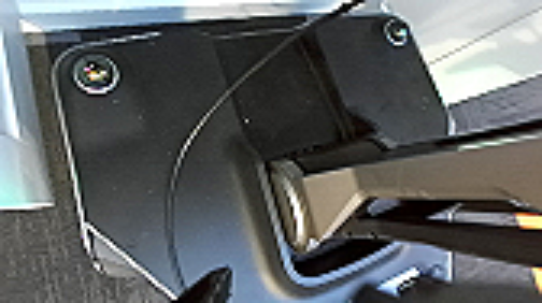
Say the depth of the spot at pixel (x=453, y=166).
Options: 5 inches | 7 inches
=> 7 inches
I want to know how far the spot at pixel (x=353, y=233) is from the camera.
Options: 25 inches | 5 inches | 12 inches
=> 12 inches
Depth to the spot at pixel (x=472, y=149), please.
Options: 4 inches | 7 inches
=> 7 inches
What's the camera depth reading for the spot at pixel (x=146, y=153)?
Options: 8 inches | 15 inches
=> 15 inches
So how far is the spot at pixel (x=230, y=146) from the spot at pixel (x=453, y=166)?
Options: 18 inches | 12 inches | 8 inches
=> 12 inches
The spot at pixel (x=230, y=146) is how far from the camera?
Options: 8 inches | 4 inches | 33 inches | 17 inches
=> 17 inches
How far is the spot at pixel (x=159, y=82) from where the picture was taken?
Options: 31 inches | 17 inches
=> 17 inches
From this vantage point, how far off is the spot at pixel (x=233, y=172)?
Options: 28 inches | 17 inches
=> 17 inches
